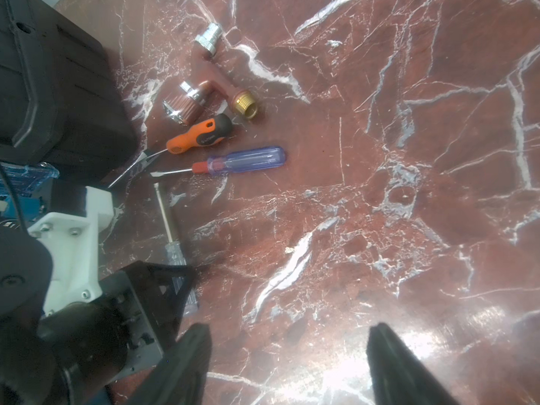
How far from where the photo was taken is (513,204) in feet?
0.589

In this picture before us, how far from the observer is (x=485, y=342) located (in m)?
0.183

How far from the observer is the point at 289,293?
24.6 cm

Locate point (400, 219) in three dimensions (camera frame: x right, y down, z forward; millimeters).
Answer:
(112, 13, 210)

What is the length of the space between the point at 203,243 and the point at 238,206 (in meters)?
0.057

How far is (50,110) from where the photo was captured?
9.32 inches

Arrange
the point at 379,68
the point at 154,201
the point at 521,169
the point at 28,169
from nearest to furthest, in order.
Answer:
the point at 521,169 → the point at 379,68 → the point at 28,169 → the point at 154,201

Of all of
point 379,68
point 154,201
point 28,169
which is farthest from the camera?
point 154,201

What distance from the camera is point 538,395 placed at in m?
0.169

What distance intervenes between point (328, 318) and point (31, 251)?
0.206 metres

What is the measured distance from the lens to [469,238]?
0.190m

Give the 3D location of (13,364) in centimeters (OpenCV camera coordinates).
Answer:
(-9.3, 5.5, 10.1)

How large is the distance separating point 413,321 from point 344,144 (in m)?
0.151

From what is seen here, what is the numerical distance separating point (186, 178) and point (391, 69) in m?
0.241

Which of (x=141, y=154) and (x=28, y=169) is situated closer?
(x=28, y=169)

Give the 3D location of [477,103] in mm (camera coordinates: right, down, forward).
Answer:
(168, -75, 192)

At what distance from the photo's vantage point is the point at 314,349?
0.233 m

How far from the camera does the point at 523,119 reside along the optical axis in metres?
0.179

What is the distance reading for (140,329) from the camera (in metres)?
0.186

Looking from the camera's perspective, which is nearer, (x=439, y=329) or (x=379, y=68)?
(x=439, y=329)

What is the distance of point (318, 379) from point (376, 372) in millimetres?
169

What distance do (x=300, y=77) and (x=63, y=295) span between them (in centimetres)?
26.0

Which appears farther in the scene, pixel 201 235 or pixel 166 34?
pixel 166 34
